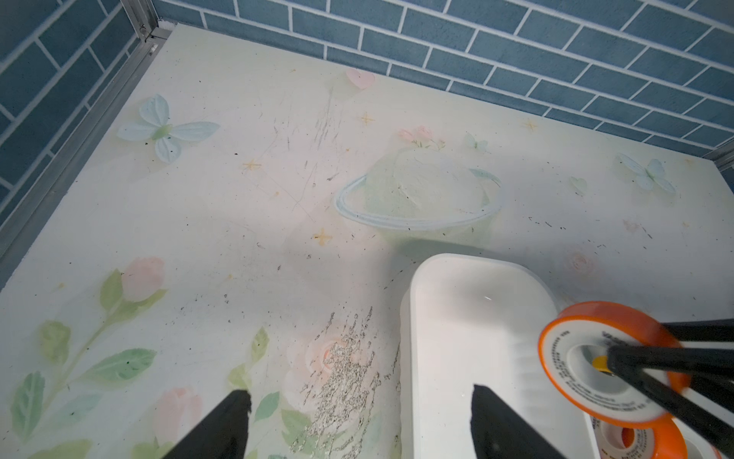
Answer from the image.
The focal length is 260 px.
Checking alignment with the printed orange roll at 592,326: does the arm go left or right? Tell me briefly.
Right, no doubt.
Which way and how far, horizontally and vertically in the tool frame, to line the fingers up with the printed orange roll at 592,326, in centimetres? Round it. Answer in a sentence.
Move the gripper 16 cm to the right and 4 cm down.
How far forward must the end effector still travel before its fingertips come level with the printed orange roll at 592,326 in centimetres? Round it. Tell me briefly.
Approx. 7 cm.
